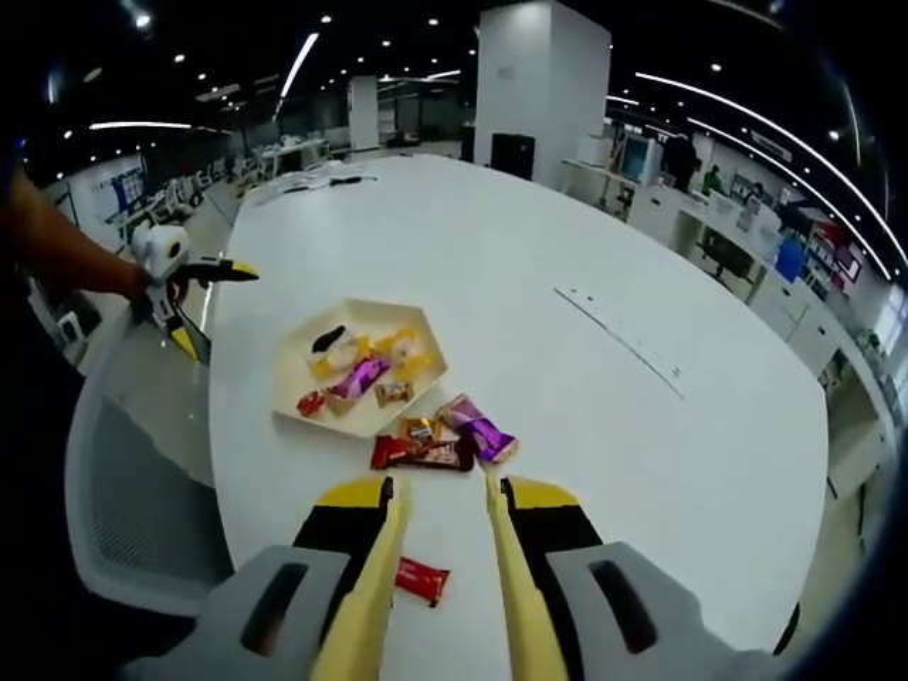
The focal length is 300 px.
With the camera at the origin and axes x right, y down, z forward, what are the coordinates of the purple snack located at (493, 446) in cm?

(4.3, 9.7, 28.0)

